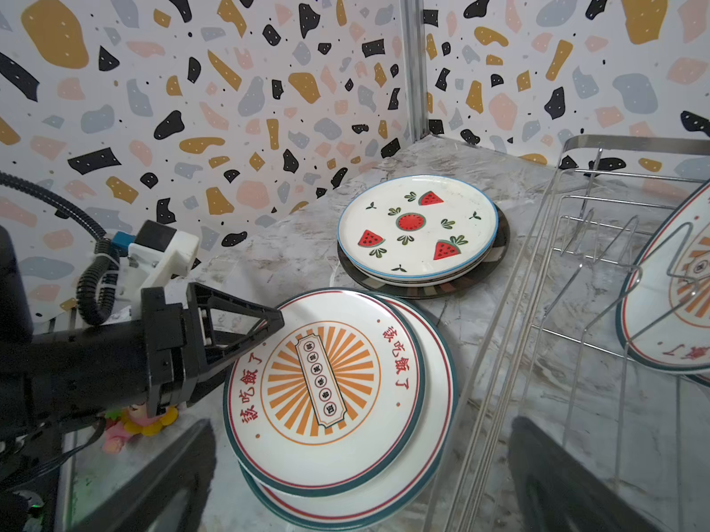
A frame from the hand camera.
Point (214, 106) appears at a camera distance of 48 centimeters.
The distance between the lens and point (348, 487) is 22 centimeters.
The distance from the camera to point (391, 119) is 67 centimeters.
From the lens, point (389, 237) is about 39 centimeters away.
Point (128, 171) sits 45 centimeters from the camera.
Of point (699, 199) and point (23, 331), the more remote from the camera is point (699, 199).
